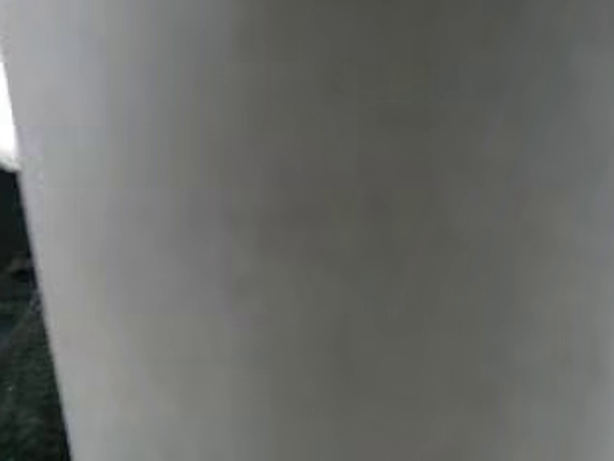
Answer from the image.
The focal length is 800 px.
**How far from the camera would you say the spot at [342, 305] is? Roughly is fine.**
6 centimeters

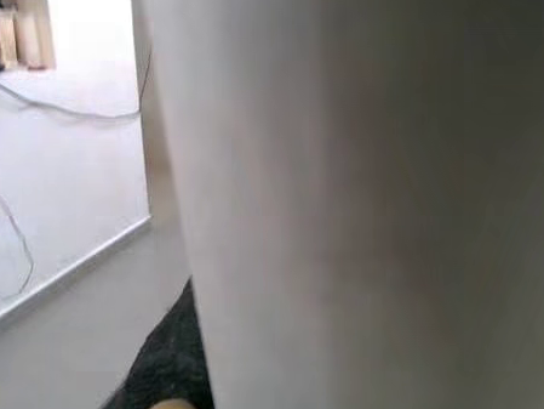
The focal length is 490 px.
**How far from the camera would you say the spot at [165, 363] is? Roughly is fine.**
7 centimeters

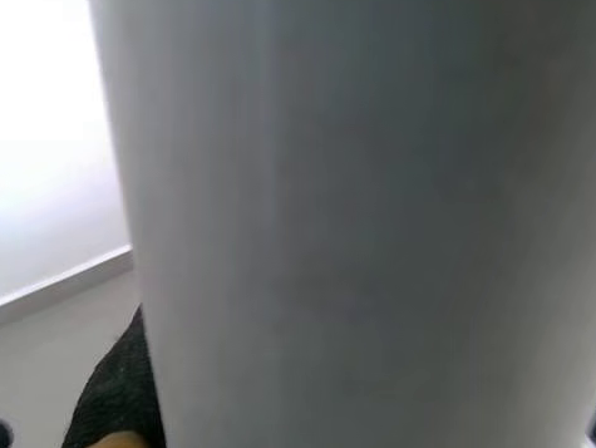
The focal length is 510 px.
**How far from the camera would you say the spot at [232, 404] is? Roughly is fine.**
6 centimeters

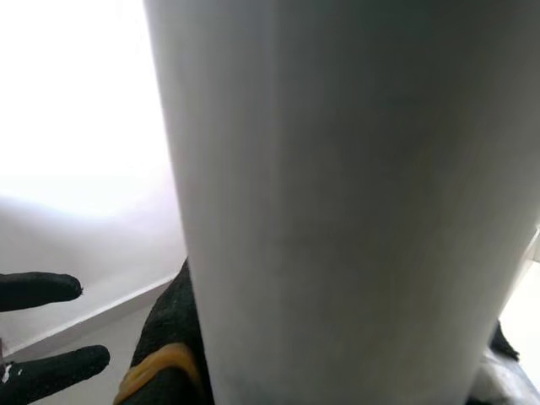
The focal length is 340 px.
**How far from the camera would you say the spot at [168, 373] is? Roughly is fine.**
6 centimeters

